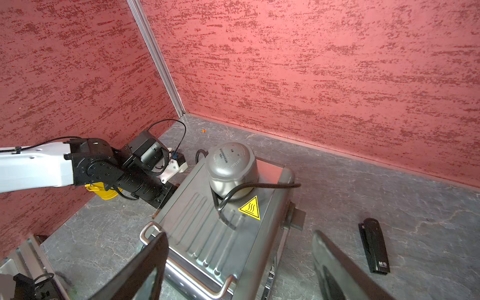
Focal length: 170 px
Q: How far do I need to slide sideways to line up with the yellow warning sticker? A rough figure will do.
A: Right: 15 millimeters.
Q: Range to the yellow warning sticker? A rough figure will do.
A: Around 232 millimeters.
